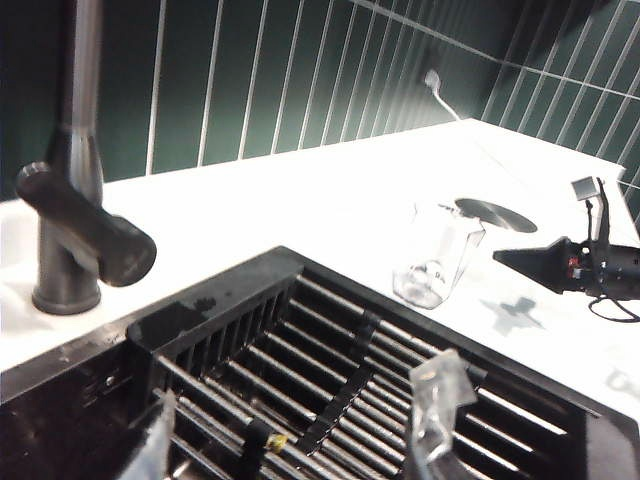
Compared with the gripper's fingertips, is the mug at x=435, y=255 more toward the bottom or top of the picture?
top
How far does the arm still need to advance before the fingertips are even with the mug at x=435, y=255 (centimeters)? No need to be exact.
~35cm
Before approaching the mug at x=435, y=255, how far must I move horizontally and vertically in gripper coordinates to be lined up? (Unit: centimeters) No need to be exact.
right: 12cm / down: 16cm
